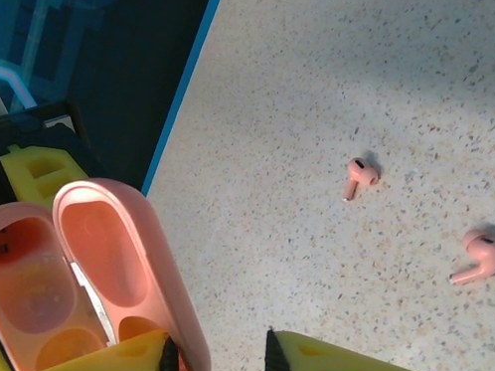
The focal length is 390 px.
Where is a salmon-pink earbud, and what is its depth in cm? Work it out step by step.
Pixel: (485, 248)
Edges: (474, 279), (489, 235)
Apparent span = sqrt((489 - 474)^2 + (279 - 235)^2) = 46 px
Physical span ≈ 2.4 cm
Distance = focal length * physical span / apparent span = 390 * 2.4 / 46 = 20.3 cm
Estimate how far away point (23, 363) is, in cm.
8.4
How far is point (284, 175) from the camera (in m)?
0.362
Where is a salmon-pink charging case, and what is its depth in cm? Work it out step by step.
Pixel: (21, 248)
Edges: (5, 348), (181, 279)
Apparent span = sqrt((181 - 5)^2 + (348 - 279)^2) = 189 px
Physical span ≈ 4.1 cm
Distance = focal length * physical span / apparent span = 390 * 4.1 / 189 = 8.5 cm
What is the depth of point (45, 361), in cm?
8.7
